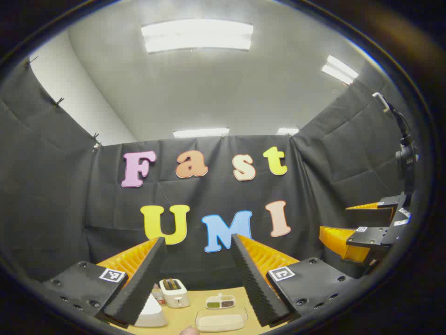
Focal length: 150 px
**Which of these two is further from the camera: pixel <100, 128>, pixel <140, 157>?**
pixel <100, 128>

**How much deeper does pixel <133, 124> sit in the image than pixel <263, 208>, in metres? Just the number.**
1.46

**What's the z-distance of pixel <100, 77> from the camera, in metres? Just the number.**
1.29

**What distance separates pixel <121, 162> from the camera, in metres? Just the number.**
1.08

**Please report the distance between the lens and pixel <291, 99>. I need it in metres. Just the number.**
2.60

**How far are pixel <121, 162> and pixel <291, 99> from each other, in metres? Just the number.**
3.23

